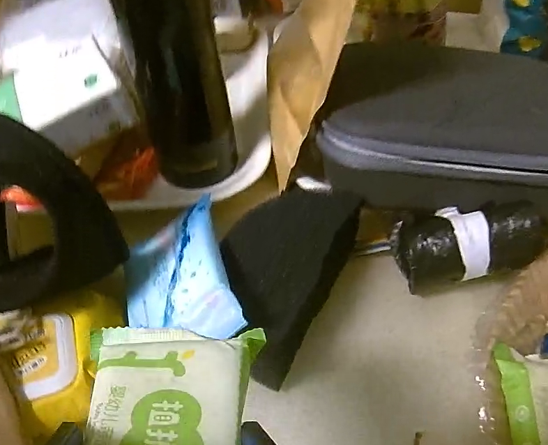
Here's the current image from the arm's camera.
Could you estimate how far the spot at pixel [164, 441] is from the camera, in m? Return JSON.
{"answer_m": 0.113}
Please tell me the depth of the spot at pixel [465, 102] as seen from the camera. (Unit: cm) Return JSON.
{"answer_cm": 33.1}
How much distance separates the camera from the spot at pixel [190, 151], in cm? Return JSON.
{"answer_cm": 38.7}
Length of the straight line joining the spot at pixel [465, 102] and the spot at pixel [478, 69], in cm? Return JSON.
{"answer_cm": 5.4}
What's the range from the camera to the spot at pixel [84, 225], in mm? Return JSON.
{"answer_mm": 270}
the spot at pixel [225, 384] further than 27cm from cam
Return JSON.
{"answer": false}
